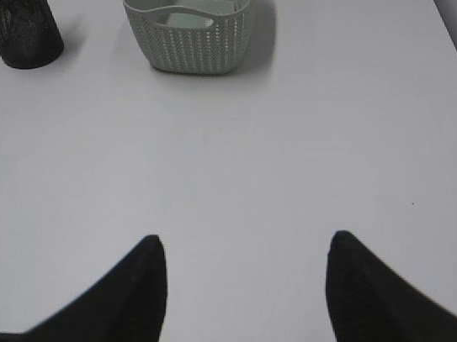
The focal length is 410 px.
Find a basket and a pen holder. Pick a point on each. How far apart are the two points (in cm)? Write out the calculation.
Basket: pixel (191, 30), depth ≈ 45.6 cm
Pen holder: pixel (18, 27), depth ≈ 48.4 cm
Gap in the image plane ≈ 20.5 cm
Depth gap = 48.4 − 45.6 = 2.8 cm
Distance = √(gap in the image plane² + depth gap²) = √(20.5² + 2.8²) = 20.7 cm
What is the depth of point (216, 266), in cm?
35.6
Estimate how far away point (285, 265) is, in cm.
35.7
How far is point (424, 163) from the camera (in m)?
0.429
